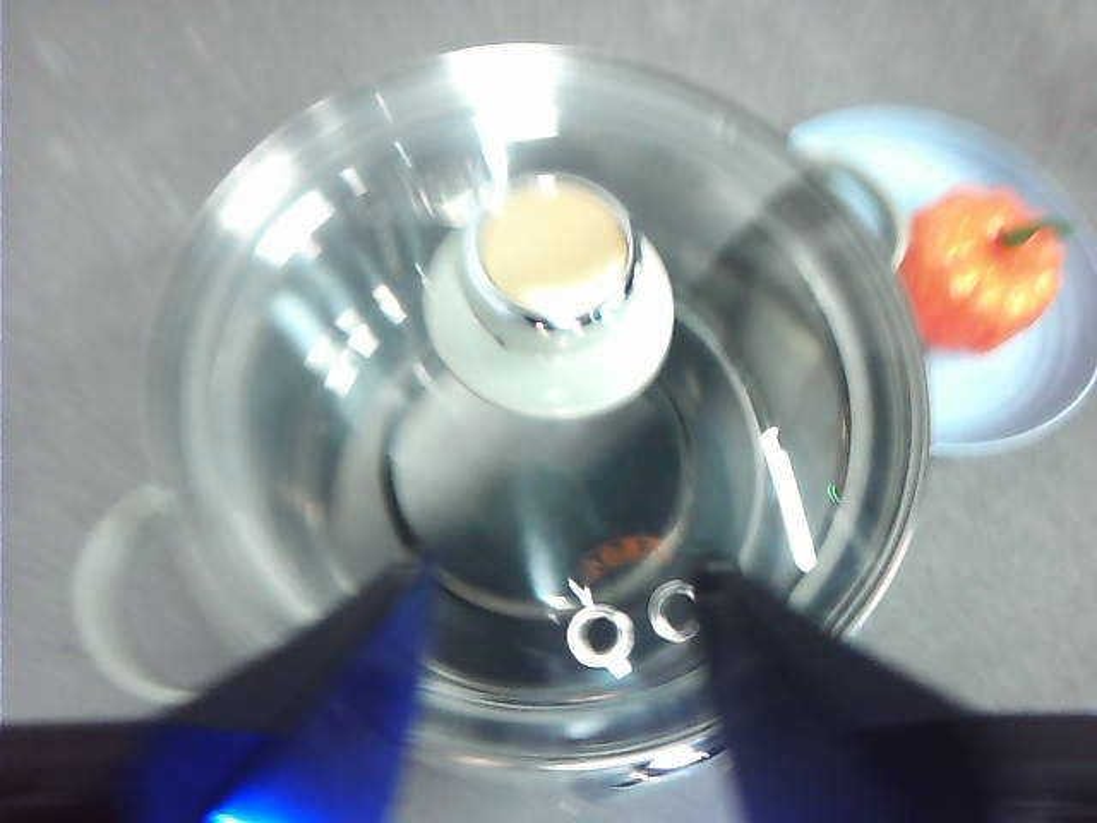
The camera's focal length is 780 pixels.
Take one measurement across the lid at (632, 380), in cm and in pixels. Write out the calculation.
Actual size ≈ 23.4 cm
Opposite edges: (190, 507), (902, 303)
Size in pixels = √((902 − 190)² + (507 − 303)²) = 741 px
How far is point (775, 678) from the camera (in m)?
0.075
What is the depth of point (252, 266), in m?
0.269
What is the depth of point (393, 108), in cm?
28.4
